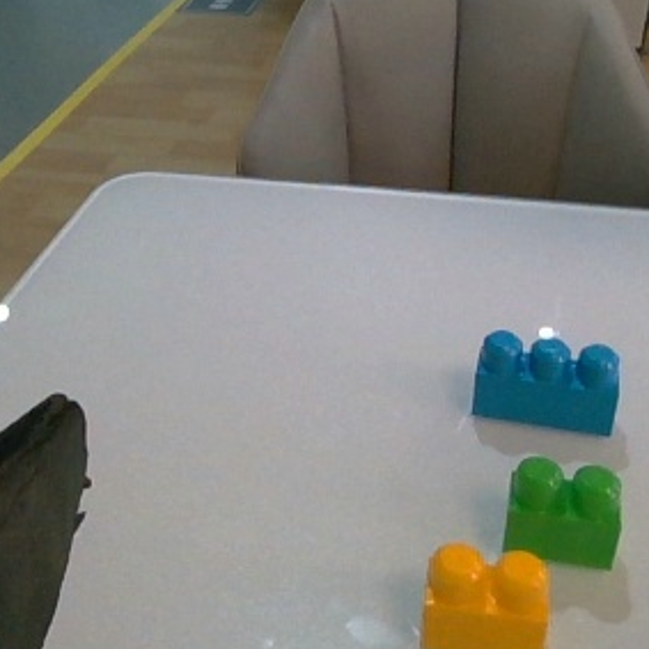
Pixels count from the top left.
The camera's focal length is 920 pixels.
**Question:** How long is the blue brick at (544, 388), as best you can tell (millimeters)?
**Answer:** 92 millimeters

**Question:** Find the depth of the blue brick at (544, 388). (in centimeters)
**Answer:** 60.6 centimeters

